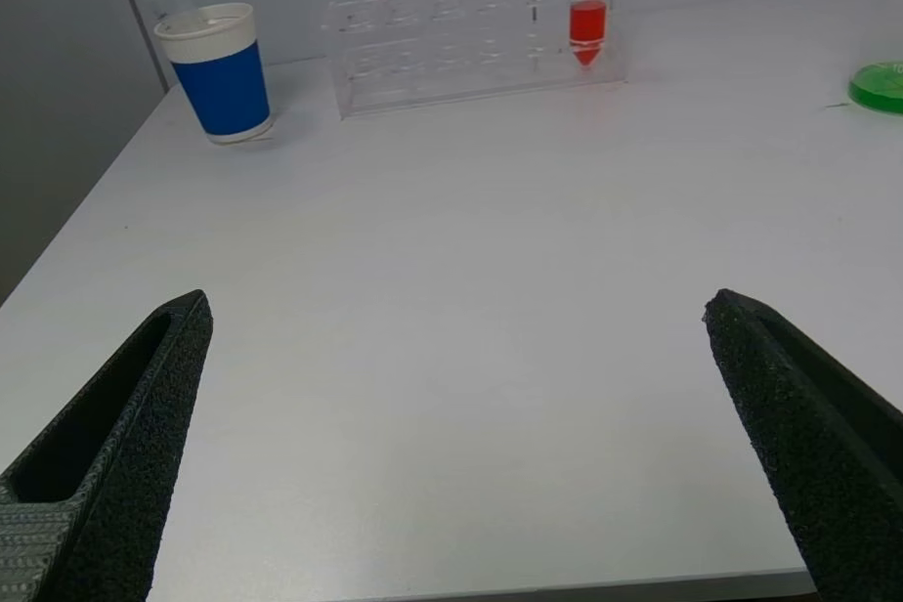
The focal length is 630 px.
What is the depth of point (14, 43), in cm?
71.0
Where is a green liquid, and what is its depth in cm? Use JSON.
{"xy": [897, 87], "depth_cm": 41.0}
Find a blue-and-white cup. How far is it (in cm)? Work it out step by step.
Pixel: (206, 35)
Endpoints: (181, 84), (261, 64)
Size in the image = √((261 - 181)² + (84 - 64)²) = 82 px
Physical size ≈ 6.5 cm
Depth = focal length × physical size / size in the image = 630 × 6.5 / 82 = 49.9 cm
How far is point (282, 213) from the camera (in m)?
0.430
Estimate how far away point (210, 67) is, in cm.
48.5
